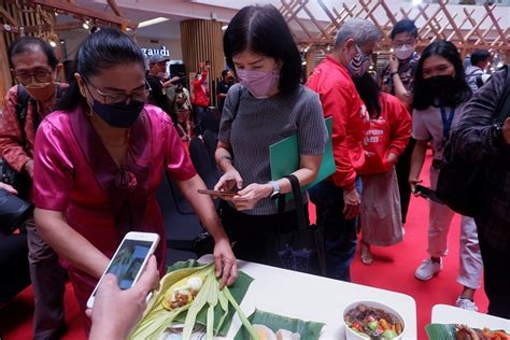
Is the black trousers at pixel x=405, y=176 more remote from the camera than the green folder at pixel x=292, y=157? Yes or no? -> yes
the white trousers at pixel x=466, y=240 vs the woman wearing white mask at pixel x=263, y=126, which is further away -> the white trousers
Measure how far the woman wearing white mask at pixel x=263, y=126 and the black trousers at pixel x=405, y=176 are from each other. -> 1.94 meters
